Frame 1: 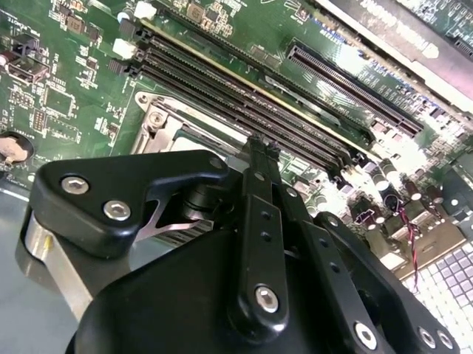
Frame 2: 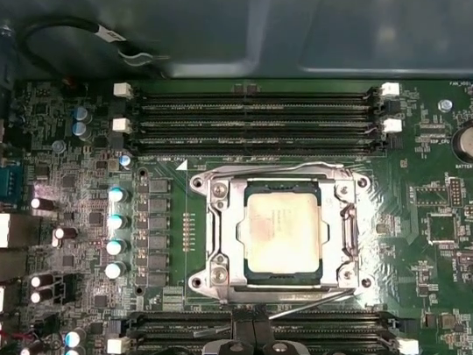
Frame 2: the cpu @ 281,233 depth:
7.4 inches
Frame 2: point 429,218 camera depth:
7.8 inches
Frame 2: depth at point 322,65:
7.8 inches
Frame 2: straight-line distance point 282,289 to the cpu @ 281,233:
1.2 inches
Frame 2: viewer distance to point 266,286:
7.3 inches
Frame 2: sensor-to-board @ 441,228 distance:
7.8 inches
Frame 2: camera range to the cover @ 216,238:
7.5 inches
